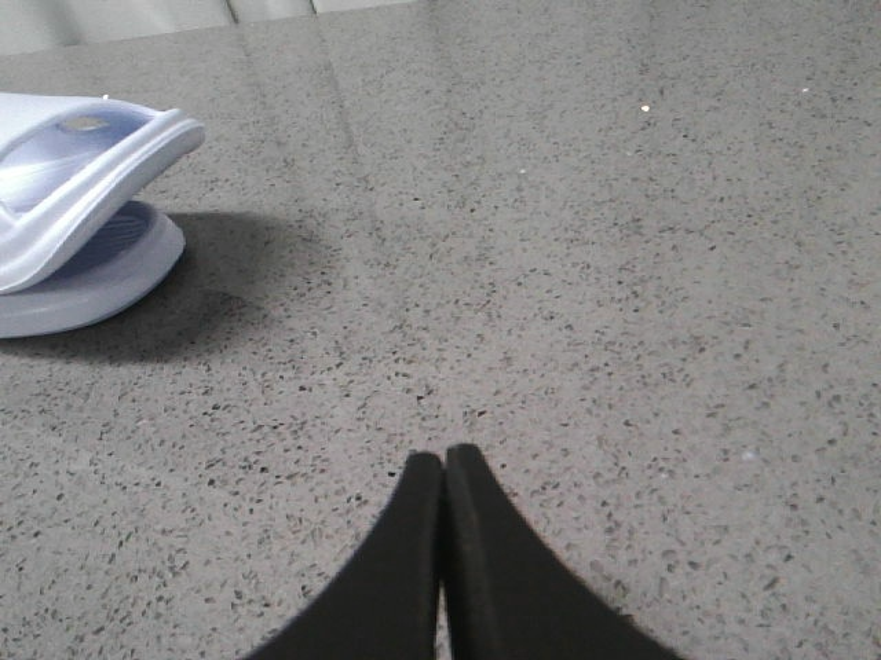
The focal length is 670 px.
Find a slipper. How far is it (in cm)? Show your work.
Position in the image: (130, 255)
Edges: (17, 336), (171, 223)
Span in the image = sqrt((171 - 17)^2 + (336 - 223)^2) = 191 px
Actual span: about 7.7 cm
Distance from the camera = focal length * actual span / span in the image = 670 * 7.7 / 191 = 27.0 cm
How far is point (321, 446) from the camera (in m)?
0.221
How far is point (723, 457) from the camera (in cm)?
19.1
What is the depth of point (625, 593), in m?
0.168
